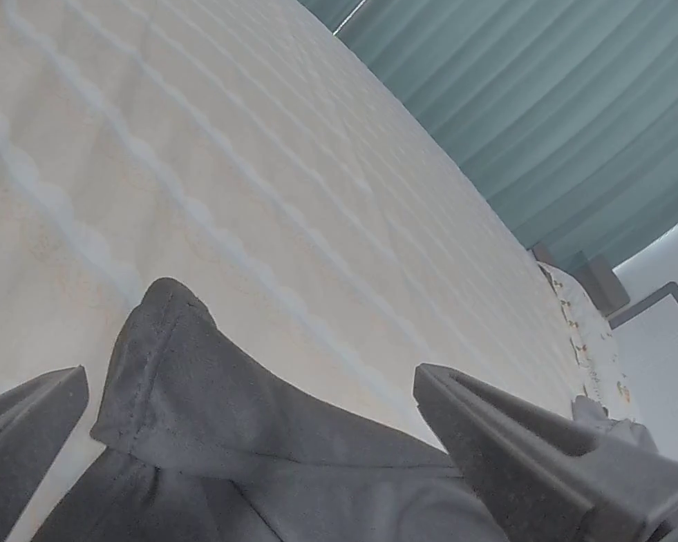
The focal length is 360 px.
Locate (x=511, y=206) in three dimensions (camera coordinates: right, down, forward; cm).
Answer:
(80.0, -26.6, 162.0)

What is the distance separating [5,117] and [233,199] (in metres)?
0.158

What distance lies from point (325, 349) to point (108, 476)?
156 millimetres

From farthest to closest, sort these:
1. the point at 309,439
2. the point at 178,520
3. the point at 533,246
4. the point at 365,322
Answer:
the point at 533,246 > the point at 365,322 > the point at 309,439 > the point at 178,520

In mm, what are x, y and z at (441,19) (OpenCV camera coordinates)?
(453, -946, 1205)

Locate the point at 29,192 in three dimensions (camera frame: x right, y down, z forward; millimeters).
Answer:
(-145, -32, 127)

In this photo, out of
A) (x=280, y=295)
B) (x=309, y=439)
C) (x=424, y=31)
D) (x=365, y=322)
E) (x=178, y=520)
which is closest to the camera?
(x=178, y=520)

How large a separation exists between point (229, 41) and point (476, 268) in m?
0.543

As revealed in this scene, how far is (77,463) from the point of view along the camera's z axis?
4.14 inches

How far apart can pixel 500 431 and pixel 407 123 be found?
37.77 inches

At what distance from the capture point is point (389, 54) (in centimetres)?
131.4

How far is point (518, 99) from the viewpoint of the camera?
4.377 feet

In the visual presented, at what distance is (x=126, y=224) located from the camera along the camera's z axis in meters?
0.166

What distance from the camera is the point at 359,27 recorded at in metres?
1.268

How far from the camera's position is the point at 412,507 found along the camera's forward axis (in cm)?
22.2

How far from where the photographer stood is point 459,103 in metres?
1.386

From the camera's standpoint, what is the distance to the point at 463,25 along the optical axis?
3.950 ft

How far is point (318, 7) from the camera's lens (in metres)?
1.240

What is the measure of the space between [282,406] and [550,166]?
5.533 ft

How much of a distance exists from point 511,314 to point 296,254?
0.547 metres

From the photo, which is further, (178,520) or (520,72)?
(520,72)

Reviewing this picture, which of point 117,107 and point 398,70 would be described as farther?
point 398,70

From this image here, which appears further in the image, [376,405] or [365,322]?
[365,322]
